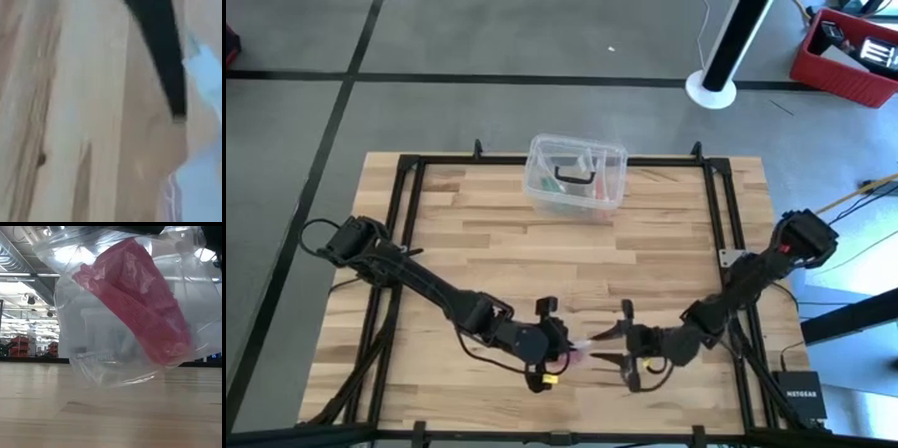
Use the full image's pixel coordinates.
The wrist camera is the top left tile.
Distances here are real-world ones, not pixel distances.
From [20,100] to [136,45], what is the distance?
9.5cm

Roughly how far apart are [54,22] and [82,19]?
0.071 feet

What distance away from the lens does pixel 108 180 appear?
11.04 inches

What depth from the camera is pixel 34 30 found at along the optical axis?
374mm

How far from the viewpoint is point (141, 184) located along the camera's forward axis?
275 millimetres

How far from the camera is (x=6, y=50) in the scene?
364 mm

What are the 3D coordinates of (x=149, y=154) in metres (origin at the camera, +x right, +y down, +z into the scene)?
(0.026, 0.029, 0.287)

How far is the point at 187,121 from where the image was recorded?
0.299m

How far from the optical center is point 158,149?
288 millimetres

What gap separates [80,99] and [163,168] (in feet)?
0.272

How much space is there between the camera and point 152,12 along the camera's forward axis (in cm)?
12.1

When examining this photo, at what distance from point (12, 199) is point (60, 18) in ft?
0.531

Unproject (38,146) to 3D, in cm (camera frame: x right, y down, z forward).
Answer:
(-4.6, 2.5, 30.5)

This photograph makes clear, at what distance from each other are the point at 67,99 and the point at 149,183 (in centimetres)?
9.2

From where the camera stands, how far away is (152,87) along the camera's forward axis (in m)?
0.321

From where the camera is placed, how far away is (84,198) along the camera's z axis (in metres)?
0.276

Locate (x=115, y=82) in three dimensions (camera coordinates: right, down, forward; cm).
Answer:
(0.5, -2.1, 32.9)
